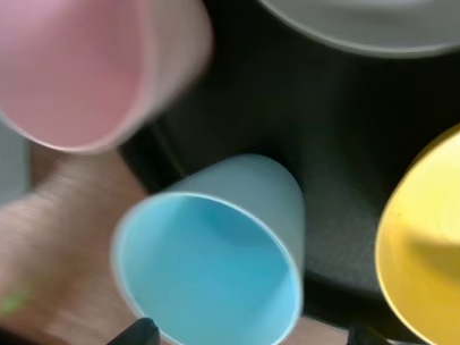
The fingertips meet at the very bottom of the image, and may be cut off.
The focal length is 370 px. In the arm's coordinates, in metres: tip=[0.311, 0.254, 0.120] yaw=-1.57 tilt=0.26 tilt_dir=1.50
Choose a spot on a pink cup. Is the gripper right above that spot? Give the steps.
Pink cup: pixel (77, 64)
Spot straight below the gripper: (289, 228)
Offset right in the image ~ -0.091 m
Offset up in the image ~ 0.062 m
Image right, in the arm's axes = (cos(yaw), sin(yaw)) = (cos(-1.57), sin(-1.57)) = (0.001, -1.000)
Image up, in the arm's axes = (-sin(yaw), cos(yaw)) = (1.000, 0.001)
Move = offset right * image right + offset up * image up = -0.091 * (0.001, -1.000) + 0.062 * (1.000, 0.001) = (0.062, 0.091) m
New position = tip + move = (0.311, 0.254) + (0.062, 0.091) = (0.373, 0.345) m
Length of the move = sqrt(0.062**2 + 0.091**2) = 0.110 m
Lined up (within 0.02 m)? 0.110 >= 0.02, so no
